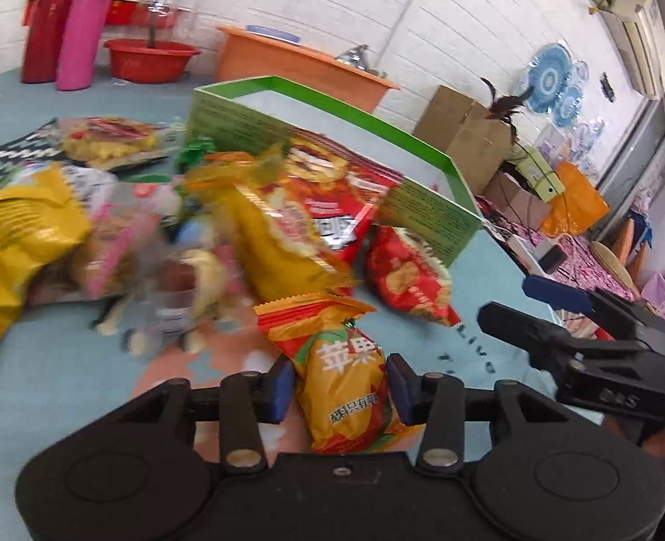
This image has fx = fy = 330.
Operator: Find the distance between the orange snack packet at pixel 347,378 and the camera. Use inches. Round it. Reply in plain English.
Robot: That's 5 inches.
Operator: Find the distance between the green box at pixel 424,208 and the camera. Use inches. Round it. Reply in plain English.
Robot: That's 11 inches.
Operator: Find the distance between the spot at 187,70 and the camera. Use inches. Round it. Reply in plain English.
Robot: That's 22 inches.
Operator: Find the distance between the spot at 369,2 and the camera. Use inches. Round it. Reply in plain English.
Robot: That's 23 inches.
